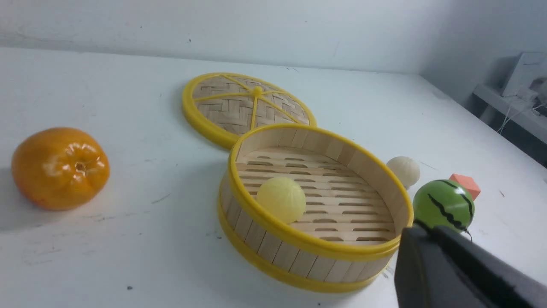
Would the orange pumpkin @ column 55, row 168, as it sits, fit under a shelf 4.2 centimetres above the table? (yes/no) no
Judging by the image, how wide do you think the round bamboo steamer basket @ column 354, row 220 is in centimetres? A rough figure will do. 20 centimetres
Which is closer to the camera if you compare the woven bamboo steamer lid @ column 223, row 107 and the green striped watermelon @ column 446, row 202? the green striped watermelon
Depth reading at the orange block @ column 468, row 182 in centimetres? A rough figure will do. 60 centimetres
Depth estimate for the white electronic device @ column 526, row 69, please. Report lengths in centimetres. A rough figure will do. 135 centimetres
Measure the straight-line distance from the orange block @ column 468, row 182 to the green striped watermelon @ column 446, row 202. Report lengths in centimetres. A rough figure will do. 14 centimetres
